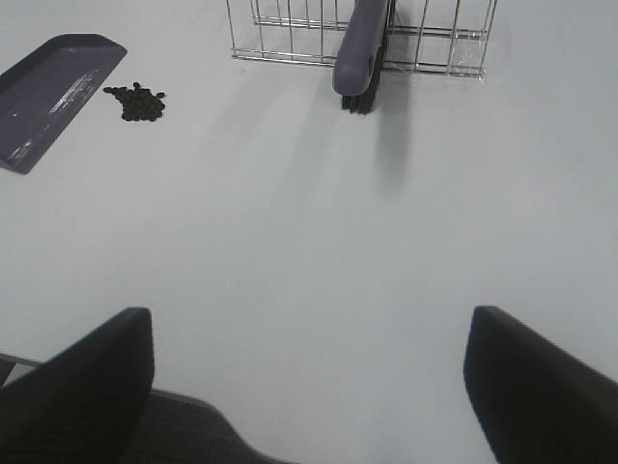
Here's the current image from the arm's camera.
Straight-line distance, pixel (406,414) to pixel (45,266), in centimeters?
Roughly 31.4 centimeters.
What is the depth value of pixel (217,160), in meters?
Roughly 0.483 meters.
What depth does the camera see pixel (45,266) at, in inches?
Roughly 16.3 inches.
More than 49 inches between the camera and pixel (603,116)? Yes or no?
No.
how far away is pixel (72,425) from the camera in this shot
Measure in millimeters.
Roughly 82 millimeters.
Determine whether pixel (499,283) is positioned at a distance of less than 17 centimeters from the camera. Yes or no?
No.
